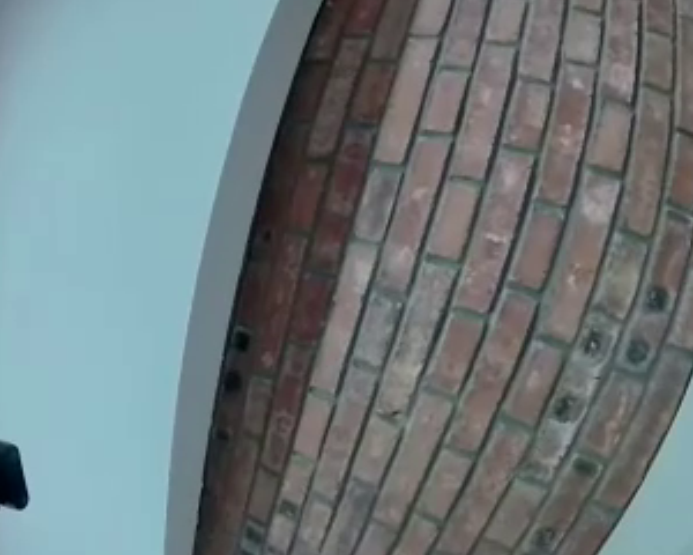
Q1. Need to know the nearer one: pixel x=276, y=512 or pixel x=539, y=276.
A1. Pixel x=539, y=276

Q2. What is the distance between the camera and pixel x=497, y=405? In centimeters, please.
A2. 43.5 cm

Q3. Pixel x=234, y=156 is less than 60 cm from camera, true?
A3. Yes

